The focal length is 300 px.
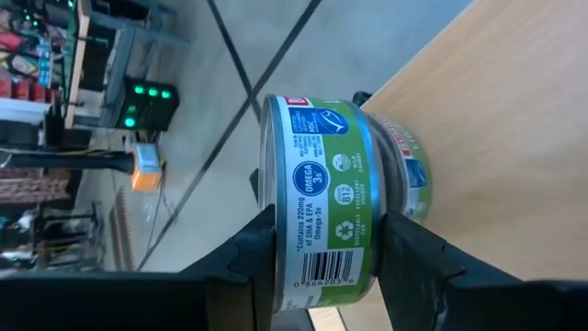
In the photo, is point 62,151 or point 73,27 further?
point 62,151

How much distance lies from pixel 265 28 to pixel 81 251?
4781 millimetres

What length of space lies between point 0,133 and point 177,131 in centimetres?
165.0

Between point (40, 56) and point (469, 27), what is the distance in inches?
142.65

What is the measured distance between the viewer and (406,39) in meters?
1.161

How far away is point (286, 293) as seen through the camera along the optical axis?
0.092m

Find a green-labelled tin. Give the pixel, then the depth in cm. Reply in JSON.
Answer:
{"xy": [317, 197], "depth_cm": 8.8}

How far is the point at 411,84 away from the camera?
16.0 cm

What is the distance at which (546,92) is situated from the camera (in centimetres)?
11.9

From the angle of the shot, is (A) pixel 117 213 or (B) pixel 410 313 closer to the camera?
(B) pixel 410 313

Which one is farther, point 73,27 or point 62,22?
point 62,22

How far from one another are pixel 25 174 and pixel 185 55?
3.805 m

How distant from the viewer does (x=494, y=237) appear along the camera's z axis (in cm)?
13.2

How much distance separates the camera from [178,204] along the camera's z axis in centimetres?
276.8

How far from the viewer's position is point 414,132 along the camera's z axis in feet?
0.522

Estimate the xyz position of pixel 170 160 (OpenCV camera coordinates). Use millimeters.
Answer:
(-1245, -82, 2931)

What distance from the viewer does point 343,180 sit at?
0.090 meters

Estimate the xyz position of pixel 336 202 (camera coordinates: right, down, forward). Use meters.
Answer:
(0.012, 0.010, 0.089)
